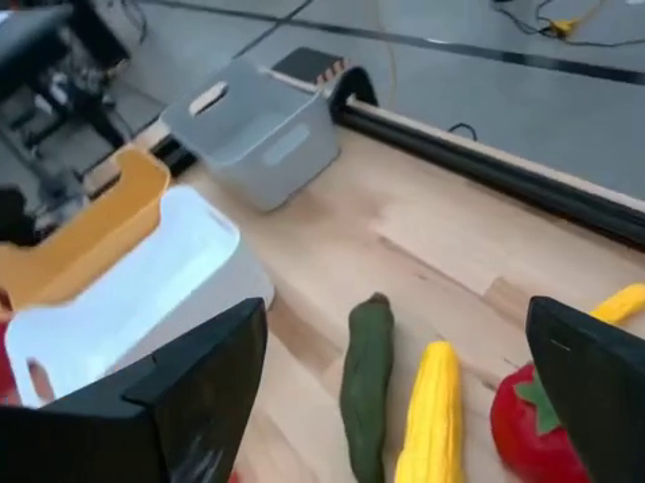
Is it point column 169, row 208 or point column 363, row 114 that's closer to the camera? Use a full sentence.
Measured from the camera, the closer of point column 169, row 208 and point column 363, row 114 is point column 169, row 208.

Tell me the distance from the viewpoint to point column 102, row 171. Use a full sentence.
Relative to the camera, point column 102, row 171 sits at a depth of 68.6 cm.

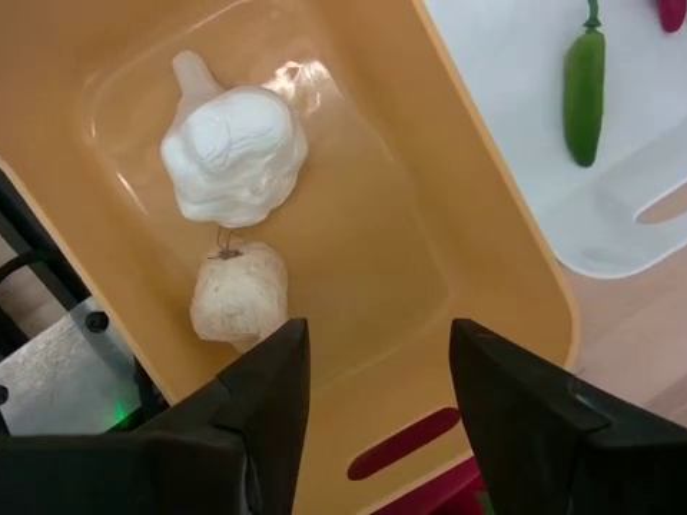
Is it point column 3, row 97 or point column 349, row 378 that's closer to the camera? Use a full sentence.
Measured from the camera, the closer of point column 3, row 97 and point column 349, row 378 is point column 3, row 97.

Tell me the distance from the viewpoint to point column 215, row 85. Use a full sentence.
Relative to the camera, point column 215, row 85 sits at a depth of 19.7 cm.

